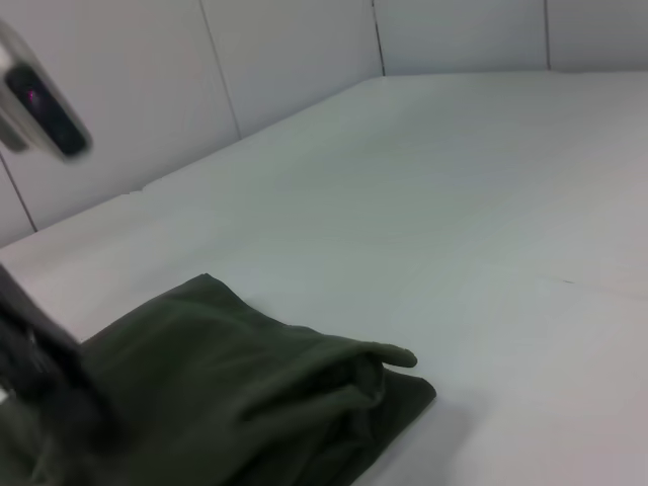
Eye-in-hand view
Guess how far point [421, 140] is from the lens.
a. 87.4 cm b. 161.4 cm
a
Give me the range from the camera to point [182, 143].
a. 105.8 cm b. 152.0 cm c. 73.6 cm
a
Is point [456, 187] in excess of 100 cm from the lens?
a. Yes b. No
b
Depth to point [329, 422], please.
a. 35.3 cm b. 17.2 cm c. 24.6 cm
a
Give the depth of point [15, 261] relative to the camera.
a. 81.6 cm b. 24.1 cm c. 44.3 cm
a
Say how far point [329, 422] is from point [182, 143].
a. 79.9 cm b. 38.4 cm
a
